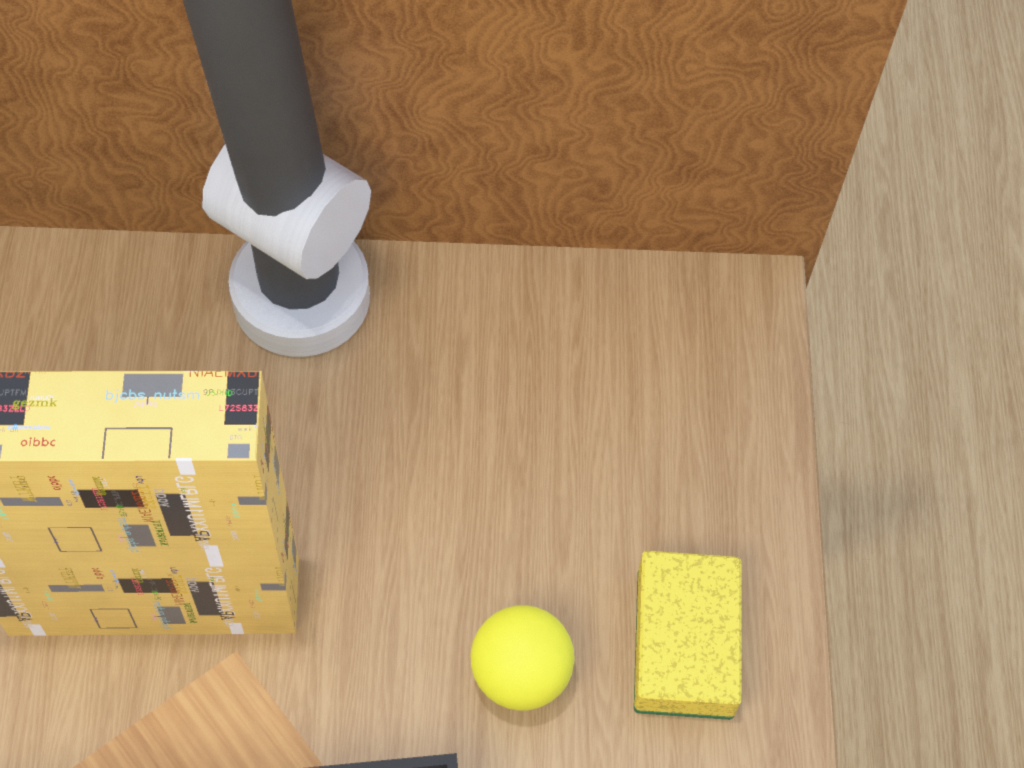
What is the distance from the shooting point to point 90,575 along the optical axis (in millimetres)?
1046

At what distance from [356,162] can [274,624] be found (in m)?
0.33

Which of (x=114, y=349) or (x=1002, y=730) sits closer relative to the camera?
(x=114, y=349)

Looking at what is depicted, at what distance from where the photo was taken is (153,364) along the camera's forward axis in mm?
1236

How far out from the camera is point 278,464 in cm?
102.8

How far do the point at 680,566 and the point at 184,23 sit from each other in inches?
18.63

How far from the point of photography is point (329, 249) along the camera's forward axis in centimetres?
114.9

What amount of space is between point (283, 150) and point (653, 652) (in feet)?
1.30

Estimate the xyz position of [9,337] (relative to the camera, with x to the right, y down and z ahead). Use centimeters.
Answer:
(-36.3, -3.4, 124.3)

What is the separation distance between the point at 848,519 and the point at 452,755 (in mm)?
1108

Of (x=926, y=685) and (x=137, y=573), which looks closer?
(x=137, y=573)

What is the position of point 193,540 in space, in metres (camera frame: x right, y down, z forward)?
(-0.185, 0.091, 1.002)

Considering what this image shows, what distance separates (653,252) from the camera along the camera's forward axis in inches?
50.99

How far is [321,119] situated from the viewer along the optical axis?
116.2cm

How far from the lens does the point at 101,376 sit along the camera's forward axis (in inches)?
36.55

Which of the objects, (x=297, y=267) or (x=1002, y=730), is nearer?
(x=297, y=267)

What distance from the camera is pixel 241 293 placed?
1.23m
